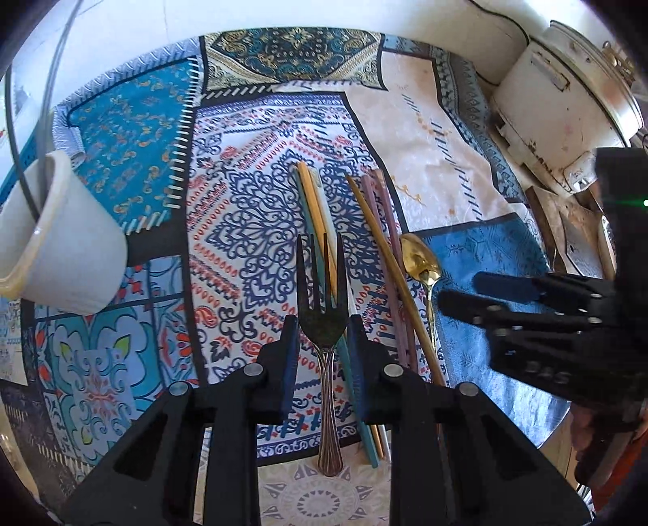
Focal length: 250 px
Could you tell me how far apart the spot at pixel <433, 250> and the spot at pixel <231, 109> really are?
A: 13.1 centimetres B: 46.2 centimetres C: 24.6 centimetres
C
Could you tell me how far apart the spot at pixel <113, 246> and the spot at pixel <241, 460> really are?
A: 8.7 centimetres B: 16.6 centimetres
B
Could you tell me how far apart the spot at pixel <284, 389> and the spot at pixel <252, 302> really are?
A: 38.0 centimetres B: 9.3 centimetres C: 18.8 centimetres D: 76.9 centimetres
B
How far away from the viewer does the spot at pixel <231, 109> sit?
A: 181.9 centimetres B: 89.5 centimetres C: 44.1 centimetres D: 21.7 centimetres
D
Tell me if the spot at pixel <113, 246> is nearer to the camera than 20 centimetres.
A: Yes B: No
A
Estimate the camera's range to the spot at pixel <252, 302>.
A: 15.8 centimetres B: 6.0 centimetres C: 9.7 centimetres D: 3.7 centimetres
A
